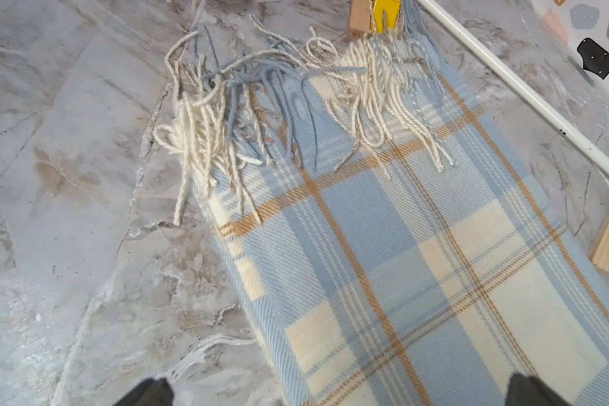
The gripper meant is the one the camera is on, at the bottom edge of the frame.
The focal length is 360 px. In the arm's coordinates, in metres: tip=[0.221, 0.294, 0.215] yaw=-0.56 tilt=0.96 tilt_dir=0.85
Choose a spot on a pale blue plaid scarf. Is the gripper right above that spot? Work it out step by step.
Pale blue plaid scarf: at (420, 262)
Spot straight below the gripper: (286, 392)
Offset right in the picture ≈ 0.109 m
Offset up in the picture ≈ 0.095 m
Picture right, in the arm's axes = (cos(yaw), sin(yaw)) = (cos(-0.56), sin(-0.56)) = (0.847, -0.531)
Picture up, in the arm's axes = (-sin(yaw), cos(yaw)) = (0.531, 0.847)
Move = offset right × picture right + offset up × picture up = 0.109 × (0.847, -0.531) + 0.095 × (0.531, 0.847) = (0.143, 0.023) m
Goal = tip + move = (0.221, 0.294) + (0.143, 0.023) = (0.364, 0.317) m
Length of the move = √(0.143² + 0.023²) = 0.145 m
Lined up (within 0.02 m)? 0.145 ≥ 0.02, so no
